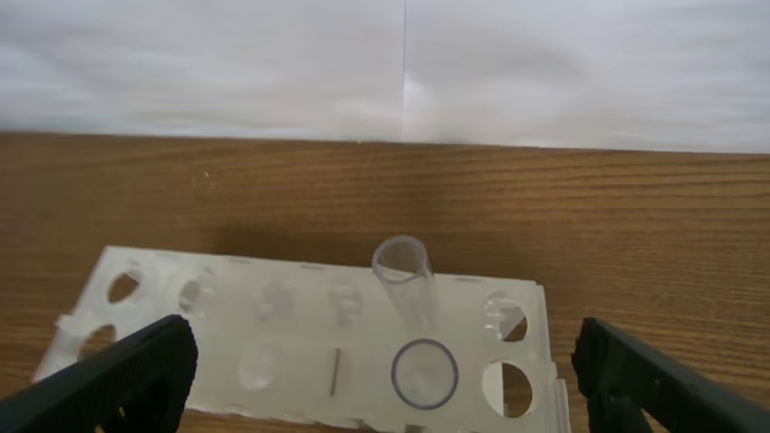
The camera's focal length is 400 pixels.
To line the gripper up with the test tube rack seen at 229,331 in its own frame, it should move 6.0 cm left and 3.5 cm down.
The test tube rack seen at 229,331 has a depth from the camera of 15.1 cm.
